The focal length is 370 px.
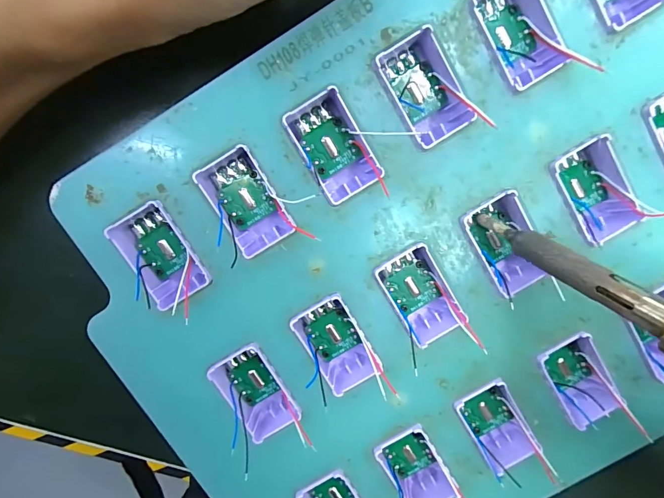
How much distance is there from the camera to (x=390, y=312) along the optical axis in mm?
124

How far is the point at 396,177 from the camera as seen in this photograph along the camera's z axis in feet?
0.386

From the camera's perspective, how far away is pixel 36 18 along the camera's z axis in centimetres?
8.8

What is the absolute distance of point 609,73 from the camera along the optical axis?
0.118 m

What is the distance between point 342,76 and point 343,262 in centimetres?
5.6

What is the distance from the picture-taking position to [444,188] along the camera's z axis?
11.9 centimetres

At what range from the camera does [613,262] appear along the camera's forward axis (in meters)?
0.126

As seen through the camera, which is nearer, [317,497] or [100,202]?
[100,202]

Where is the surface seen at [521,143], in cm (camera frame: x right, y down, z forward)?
(5.8, -3.3, 11.9)

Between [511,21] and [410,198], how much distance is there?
64 millimetres

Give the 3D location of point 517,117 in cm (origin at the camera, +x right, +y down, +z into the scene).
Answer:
(5.7, -4.0, 11.8)

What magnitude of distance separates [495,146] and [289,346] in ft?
0.299

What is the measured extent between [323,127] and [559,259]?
79 millimetres

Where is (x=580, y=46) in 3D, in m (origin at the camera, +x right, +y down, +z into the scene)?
(0.074, -0.061, 0.116)

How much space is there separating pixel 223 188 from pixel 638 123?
5.16 inches

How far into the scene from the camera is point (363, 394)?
127 mm

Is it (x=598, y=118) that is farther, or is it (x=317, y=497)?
(x=317, y=497)

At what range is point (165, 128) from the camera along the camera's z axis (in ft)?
0.356

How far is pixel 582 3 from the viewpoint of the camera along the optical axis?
114mm

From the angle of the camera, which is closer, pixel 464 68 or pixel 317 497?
pixel 464 68

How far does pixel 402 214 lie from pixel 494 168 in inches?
1.26
